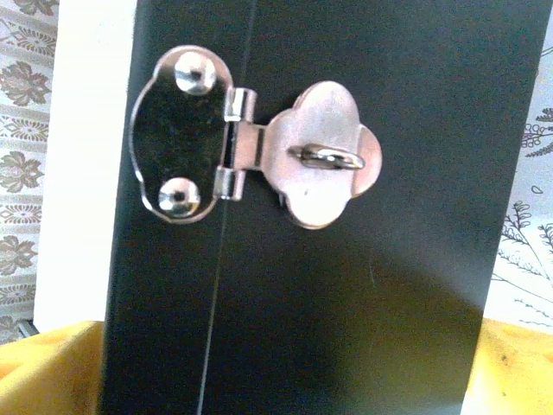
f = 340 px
distance from camera to the point at (251, 310) (m): 0.06
estimated depth of the point at (169, 111) (m): 0.05
point-to-point distance the point at (249, 370)–the point at (360, 32) (m): 0.07
the point at (251, 310) → the point at (348, 295) length (m): 0.02
distance between the point at (500, 365) and the point at (169, 111) (m): 0.09
viewer distance to the point at (178, 273) (m): 0.06
the point at (348, 295) z distance from camera (m): 0.07
depth at the point at (249, 370) (m): 0.06
